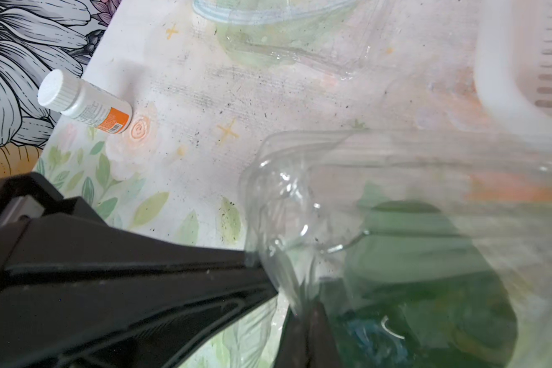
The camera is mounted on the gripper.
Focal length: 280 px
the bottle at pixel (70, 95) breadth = 0.041 m
